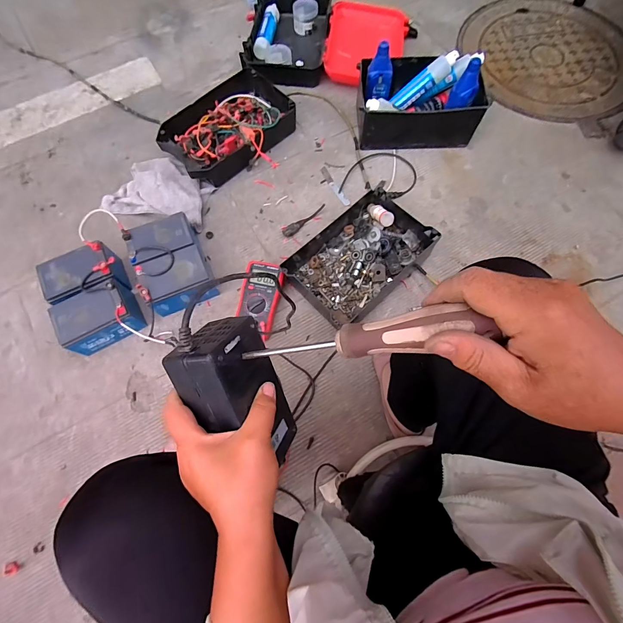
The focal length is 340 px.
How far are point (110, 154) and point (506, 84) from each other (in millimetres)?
1251

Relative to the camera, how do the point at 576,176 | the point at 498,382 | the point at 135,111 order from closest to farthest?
the point at 498,382 < the point at 576,176 < the point at 135,111

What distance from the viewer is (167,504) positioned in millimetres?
325

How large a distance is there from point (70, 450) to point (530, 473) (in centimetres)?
84.4

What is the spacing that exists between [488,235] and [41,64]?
4.974 feet

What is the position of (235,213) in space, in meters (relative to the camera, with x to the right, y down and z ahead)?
(-0.209, -0.268, 0.921)

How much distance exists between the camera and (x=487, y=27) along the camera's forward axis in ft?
3.802

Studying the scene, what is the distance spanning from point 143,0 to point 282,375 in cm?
149.2

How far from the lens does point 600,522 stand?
322mm

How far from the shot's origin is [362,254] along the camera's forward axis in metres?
0.835

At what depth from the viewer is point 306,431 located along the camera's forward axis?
2.419 ft

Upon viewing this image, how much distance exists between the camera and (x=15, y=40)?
1.161 meters

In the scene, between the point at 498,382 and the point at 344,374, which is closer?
the point at 498,382

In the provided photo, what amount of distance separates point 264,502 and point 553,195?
1.060 meters

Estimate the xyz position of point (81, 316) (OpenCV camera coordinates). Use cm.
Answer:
(-49.5, 1.2, 72.5)

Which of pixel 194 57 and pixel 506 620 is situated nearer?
pixel 506 620

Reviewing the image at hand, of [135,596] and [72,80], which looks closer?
[135,596]

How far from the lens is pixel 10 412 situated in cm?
74.2

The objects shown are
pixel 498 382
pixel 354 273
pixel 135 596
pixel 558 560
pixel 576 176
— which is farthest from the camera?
pixel 576 176

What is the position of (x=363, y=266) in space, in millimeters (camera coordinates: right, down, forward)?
(128, -109, 824)

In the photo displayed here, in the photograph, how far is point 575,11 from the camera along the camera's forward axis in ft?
3.885

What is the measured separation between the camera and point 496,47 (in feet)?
3.713

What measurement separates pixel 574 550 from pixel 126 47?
1644 mm
